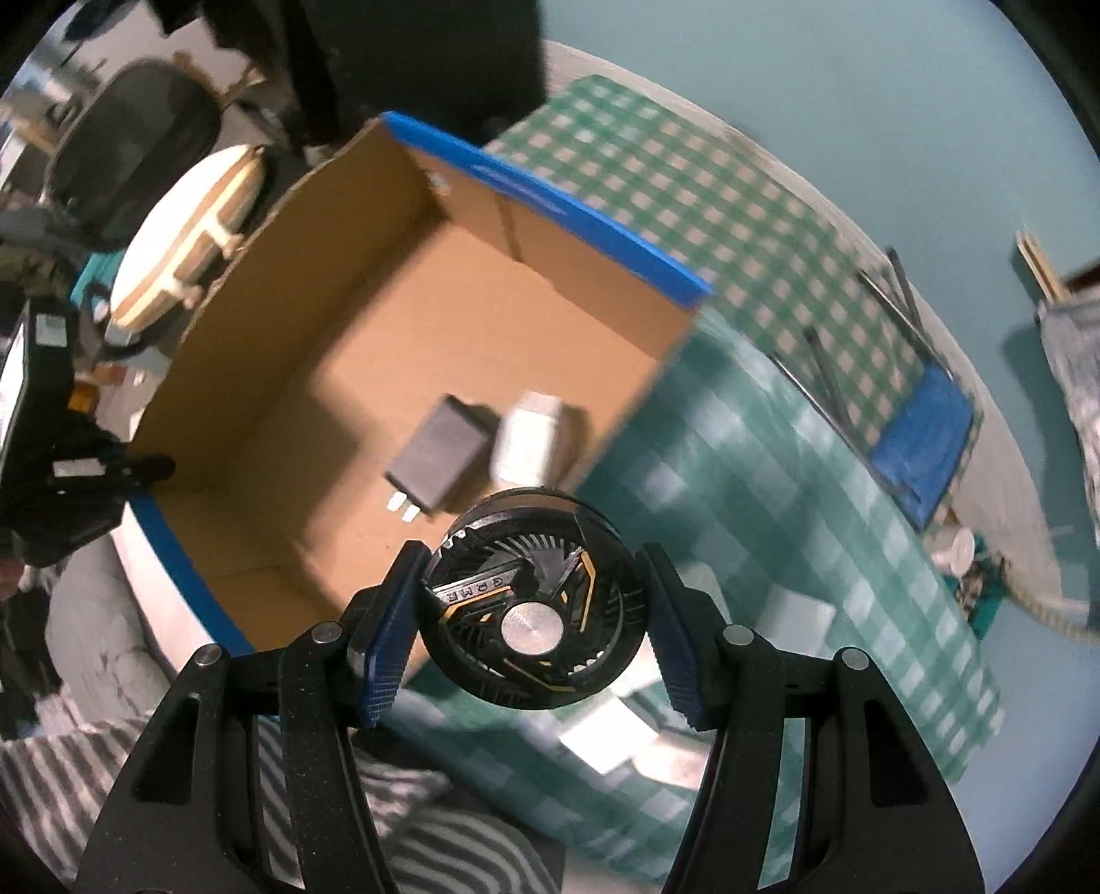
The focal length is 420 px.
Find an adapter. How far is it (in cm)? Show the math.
Position in the image: (440, 453)
Edge pixels: (410, 439), (459, 481)
Size in pixels = sqrt((459 - 410)**2 + (481 - 439)**2) = 65 px
Physical size ~ 3.8 cm
Distance from the camera = focal length * physical size / size in pixels = 420 * 3.8 / 65 = 24.6 cm
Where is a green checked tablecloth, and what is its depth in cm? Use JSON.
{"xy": [756, 427], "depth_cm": 26.1}
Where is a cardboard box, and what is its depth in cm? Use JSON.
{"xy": [343, 358], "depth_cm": 28.6}
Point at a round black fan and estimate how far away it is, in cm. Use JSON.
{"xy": [533, 598], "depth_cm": 10.0}
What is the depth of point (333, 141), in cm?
69.6
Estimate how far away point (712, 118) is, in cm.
59.3
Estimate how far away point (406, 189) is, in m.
0.254
